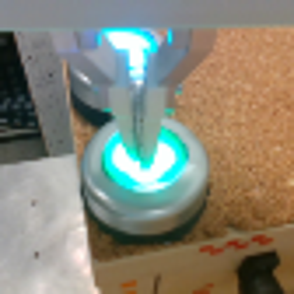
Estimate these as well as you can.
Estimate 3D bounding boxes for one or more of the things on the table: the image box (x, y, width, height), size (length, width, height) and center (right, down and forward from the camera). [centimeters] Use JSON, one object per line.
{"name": "silver round push light", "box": [80, 119, 130, 115], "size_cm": [6.6, 5.6, 3.9], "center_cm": [-0.1, 2.0, 20.1]}

